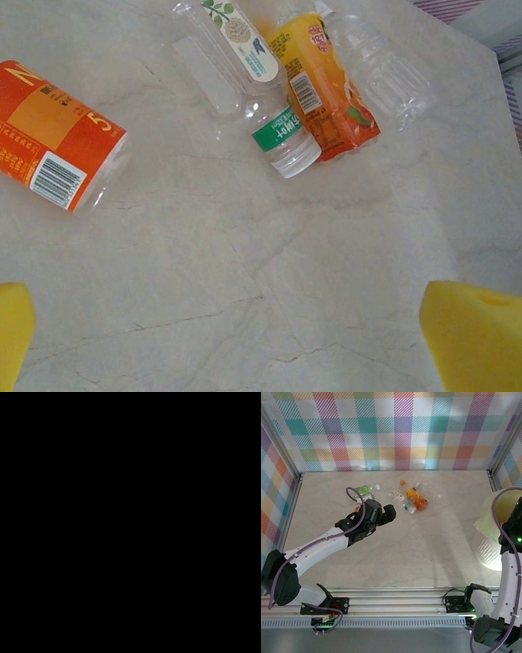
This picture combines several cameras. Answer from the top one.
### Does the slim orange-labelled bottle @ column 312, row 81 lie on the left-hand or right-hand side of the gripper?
right

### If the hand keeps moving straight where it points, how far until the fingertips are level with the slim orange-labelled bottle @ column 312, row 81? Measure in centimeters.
26.1 cm

